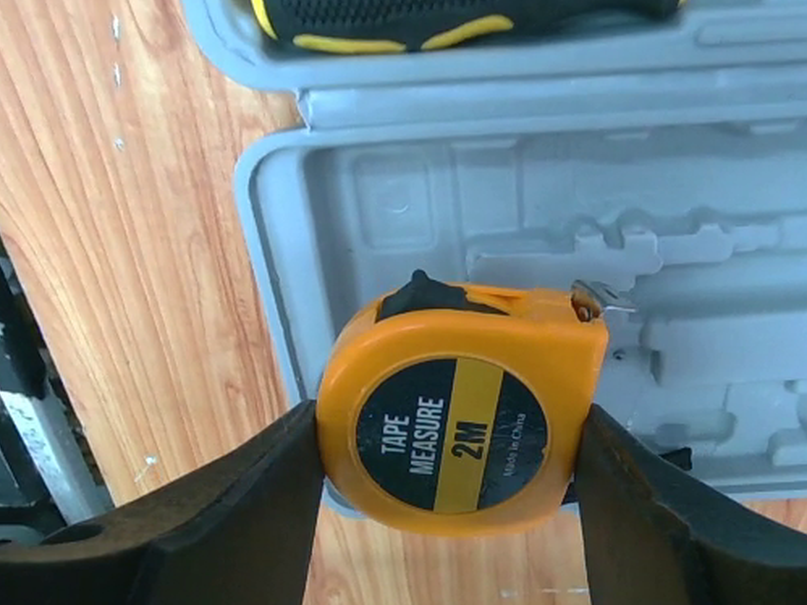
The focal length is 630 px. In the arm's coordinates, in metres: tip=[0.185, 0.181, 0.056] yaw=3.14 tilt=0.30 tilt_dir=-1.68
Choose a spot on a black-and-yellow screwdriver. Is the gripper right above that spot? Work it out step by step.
Black-and-yellow screwdriver: at (319, 0)
Going straight down, the gripper lands at: (451, 417)
Offset right in the picture ~ -0.022 m
Offset up in the picture ~ 0.086 m
Picture right, in the arm's axes = (cos(yaw), sin(yaw)) = (cos(3.14), sin(3.14)) = (-1.000, 0.002)
Picture up, in the arm's axes = (-sin(yaw), cos(yaw)) = (-0.002, -1.000)
Move = offset right * picture right + offset up * picture up = -0.022 * (-1.000, 0.002) + 0.086 * (-0.002, -1.000) = (0.022, -0.086) m
Target = tip + move = (0.185, 0.181) + (0.022, -0.086) = (0.207, 0.095) m
Length of the move = sqrt(0.022**2 + (-0.086)**2) = 0.089 m
Lined up (within 0.02 m)? 0.089 >= 0.02, so no
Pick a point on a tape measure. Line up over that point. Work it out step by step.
Tape measure: at (456, 392)
Going straight down, the gripper lands at: (451, 417)
Offset right in the picture ~ 0.002 m
Offset up in the picture ~ 0.019 m
Picture right, in the arm's axes = (cos(yaw), sin(yaw)) = (cos(3.14), sin(3.14)) = (-1.000, 0.002)
Picture up, in the arm's axes = (-sin(yaw), cos(yaw)) = (-0.002, -1.000)
Move = offset right * picture right + offset up * picture up = 0.002 * (-1.000, 0.002) + 0.019 * (-0.002, -1.000) = (-0.002, -0.019) m
Target = tip + move = (0.185, 0.181) + (-0.002, -0.019) = (0.183, 0.162) m
Length of the move = sqrt((-0.002)**2 + (-0.019)**2) = 0.019 m
Lined up already (within 0.02 m)? 0.019 < 0.02, so yes
